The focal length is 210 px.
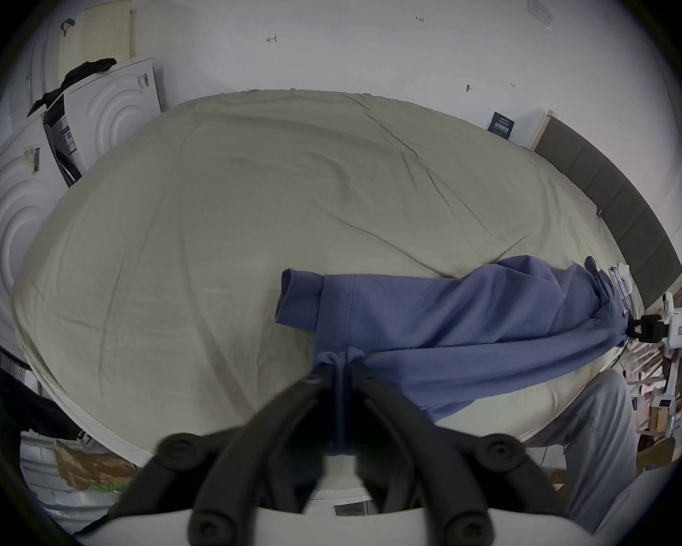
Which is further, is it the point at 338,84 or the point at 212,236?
the point at 338,84

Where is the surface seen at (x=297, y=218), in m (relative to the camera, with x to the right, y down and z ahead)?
(-0.043, -0.054, 0.205)

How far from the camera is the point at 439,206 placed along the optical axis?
0.813 feet

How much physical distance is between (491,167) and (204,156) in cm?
59.5

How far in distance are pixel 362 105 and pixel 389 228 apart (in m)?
0.58

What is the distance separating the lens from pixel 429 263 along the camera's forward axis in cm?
19.2

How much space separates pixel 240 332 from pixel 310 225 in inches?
4.58

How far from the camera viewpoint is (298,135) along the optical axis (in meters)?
0.32

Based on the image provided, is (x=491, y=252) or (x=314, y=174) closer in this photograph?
(x=491, y=252)

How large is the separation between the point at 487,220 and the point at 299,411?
31.4cm

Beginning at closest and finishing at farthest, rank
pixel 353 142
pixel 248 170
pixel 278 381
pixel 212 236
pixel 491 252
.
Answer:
1. pixel 278 381
2. pixel 212 236
3. pixel 491 252
4. pixel 248 170
5. pixel 353 142

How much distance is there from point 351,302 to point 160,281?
0.17 metres

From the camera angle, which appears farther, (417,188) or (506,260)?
(417,188)

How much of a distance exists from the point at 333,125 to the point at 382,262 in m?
0.35

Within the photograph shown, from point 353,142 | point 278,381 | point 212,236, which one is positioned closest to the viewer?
point 278,381

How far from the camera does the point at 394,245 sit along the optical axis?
200 mm

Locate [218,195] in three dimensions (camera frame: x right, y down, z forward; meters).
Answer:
(-0.145, -0.092, 0.216)

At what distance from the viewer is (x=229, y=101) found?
511mm

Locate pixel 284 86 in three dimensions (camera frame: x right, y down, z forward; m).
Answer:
(-0.267, -0.881, 0.736)

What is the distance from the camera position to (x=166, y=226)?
0.601 ft

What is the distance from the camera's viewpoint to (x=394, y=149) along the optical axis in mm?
332

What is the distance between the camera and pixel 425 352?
0.481 ft

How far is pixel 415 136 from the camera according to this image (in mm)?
401
